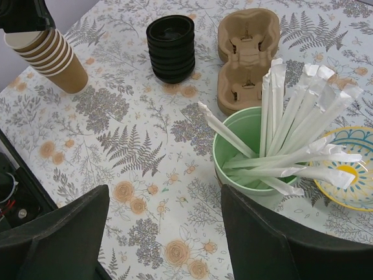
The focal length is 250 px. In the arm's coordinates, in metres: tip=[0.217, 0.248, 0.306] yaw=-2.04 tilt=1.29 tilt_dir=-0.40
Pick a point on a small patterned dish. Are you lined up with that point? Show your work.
Small patterned dish: pixel (361, 188)
Where the gripper would land if lowered straight down: (211, 240)
Gap right in the image ≈ 0.225 m
Gap up in the image ≈ 0.064 m
Image right, in the arm's axes = (cos(yaw), sin(yaw)) = (cos(-2.04), sin(-2.04)) = (-0.452, -0.892)
Image up, in the arm's axes = (-sin(yaw), cos(yaw)) = (0.892, -0.452)
Move = gap right × image right + gap up × image up = 0.225 × (-0.452, -0.892) + 0.064 × (0.892, -0.452) = (-0.045, -0.230) m
New position = tip + move = (0.217, 0.248) + (-0.045, -0.230) = (0.172, 0.018) m
Distance to move = √((-0.045)² + (-0.230)²) = 0.234 m
Lined up (within 0.02 m)? 0.234 ≥ 0.02, so no
